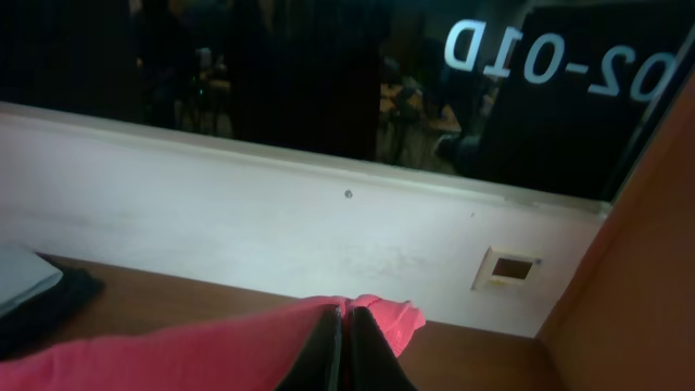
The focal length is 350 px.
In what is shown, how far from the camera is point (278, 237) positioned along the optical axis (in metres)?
0.840

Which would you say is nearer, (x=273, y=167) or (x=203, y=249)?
(x=273, y=167)

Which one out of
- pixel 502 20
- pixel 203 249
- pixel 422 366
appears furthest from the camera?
pixel 203 249

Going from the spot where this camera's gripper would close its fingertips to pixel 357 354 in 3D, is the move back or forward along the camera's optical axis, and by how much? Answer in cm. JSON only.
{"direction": "back", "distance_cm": 2.9}

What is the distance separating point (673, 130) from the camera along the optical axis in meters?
0.660

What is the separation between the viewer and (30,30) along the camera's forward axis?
2.347 feet

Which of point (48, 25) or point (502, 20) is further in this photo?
point (48, 25)

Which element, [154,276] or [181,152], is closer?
[181,152]

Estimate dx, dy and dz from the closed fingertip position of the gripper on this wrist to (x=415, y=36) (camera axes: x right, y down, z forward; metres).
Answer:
(0.134, -0.334, 0.568)

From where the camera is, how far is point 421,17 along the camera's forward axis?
64.7cm

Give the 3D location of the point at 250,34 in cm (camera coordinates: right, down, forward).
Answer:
(-18.4, -31.4, 68.6)

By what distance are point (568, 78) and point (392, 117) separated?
0.344 metres

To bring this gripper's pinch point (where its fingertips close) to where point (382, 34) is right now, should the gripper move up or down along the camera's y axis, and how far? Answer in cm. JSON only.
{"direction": "up", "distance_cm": 33.9}

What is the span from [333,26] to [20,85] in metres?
0.701

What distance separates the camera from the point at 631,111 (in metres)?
0.695

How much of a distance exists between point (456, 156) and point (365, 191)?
8.34 inches

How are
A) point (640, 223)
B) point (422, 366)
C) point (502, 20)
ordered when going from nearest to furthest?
point (502, 20) < point (640, 223) < point (422, 366)

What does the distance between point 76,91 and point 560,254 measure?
1.137m

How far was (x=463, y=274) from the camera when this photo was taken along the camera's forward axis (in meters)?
0.846

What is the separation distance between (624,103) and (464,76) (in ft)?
1.061

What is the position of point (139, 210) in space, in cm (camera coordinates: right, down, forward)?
(-49.1, 3.7, 83.9)

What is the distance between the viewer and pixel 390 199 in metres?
0.767

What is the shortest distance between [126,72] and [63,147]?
22.8 centimetres

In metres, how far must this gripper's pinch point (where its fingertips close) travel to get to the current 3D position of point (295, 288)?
0.854

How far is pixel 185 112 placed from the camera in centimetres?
76.6

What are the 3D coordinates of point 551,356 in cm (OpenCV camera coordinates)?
(52.2, 40.9, 88.2)

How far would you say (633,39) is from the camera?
0.638 metres
